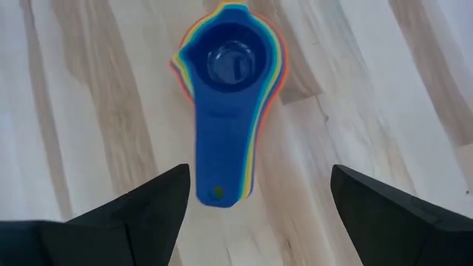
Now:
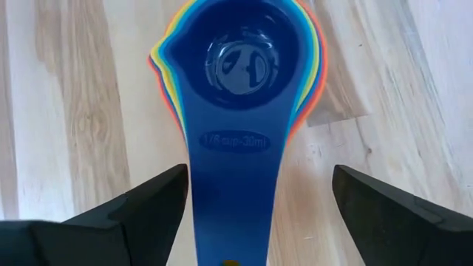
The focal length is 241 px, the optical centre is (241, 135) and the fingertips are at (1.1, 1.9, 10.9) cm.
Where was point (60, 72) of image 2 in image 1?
[89, 82]
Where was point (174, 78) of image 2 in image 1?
[190, 75]
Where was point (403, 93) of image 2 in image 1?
[346, 75]
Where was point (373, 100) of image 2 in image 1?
[326, 82]
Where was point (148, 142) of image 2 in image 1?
[165, 128]
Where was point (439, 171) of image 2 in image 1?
[374, 126]
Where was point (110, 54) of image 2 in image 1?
[128, 64]
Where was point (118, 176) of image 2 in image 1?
[145, 155]
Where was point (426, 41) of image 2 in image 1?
[357, 37]
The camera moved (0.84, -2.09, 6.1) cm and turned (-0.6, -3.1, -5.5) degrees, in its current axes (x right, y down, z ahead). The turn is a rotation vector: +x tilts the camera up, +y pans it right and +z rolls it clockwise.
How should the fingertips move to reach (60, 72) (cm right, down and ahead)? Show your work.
Same point in image 1: (89, 82)
Lens distortion: small
With the camera's turn undone = (89, 82) rotated by (0.6, 3.1, 5.5) degrees = (112, 68)
Shift in x = 112 - 60 = 52 px
Pixels from centre = 112 - 241 = -129 px
Depth = (focal length * move right - pixels from centre * move ahead) / shift = (241 * 0.84 - (-129) * 6.1) / 52 = (202.44 - (-786.9)) / 52 = 989.34 / 52 = 19.0 cm
Right of the camera = (x - centre x) * depth / focal length = (60 - 241) * 19.0 / 241 = -14.3 cm
Down from the camera = (y - centre y) * depth / focal length = (72 - 135) * 19.0 / 241 = -5.0 cm
From the fingertips = (right, down, depth) - fingertips = (-14.3, -5.0, 19.0) - (1.1, 1.9, 10.9) = (-15.4, -6.9, 8.1) cm
Between the fingers? no
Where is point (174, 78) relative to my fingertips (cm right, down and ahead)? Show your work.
Same point in image 1: (190, 75)
Lens distortion: small
With the camera's turn undone = (190, 75) rotated by (0.6, 3.1, 5.5) degrees = (209, 69)
Shift in x = 209 - 174 = 35 px
Pixels from centre = 209 - 241 = -32 px
Depth = (focal length * move right - pixels from centre * move ahead) / shift = (241 * 0.84 - (-32) * 6.1) / 35 = (202.44 - (-195.2)) / 35 = 397.64 / 35 = 11.4 cm
Right of the camera = (x - centre x) * depth / focal length = (174 - 241) * 11.4 / 241 = -3.2 cm
Down from the camera = (y - centre y) * depth / focal length = (78 - 135) * 11.4 / 241 = -2.7 cm
From the fingertips = (right, down, depth) - fingertips = (-3.2, -2.7, 11.4) - (1.1, 1.9, 10.9) = (-4.3, -4.6, 0.5) cm
Between the fingers? no
